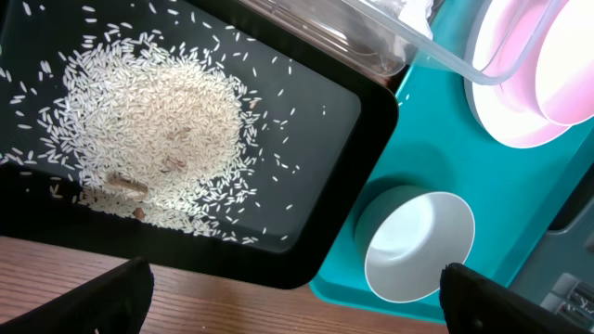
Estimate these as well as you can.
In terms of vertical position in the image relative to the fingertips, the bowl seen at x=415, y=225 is further up.
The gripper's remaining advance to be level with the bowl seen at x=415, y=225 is 20 cm.
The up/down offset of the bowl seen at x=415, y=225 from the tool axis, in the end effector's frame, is 13 cm down.
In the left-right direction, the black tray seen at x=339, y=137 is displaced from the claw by 4 cm right.
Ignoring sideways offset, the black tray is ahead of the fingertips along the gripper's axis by 18 cm.
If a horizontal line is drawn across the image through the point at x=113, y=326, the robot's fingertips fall above it.
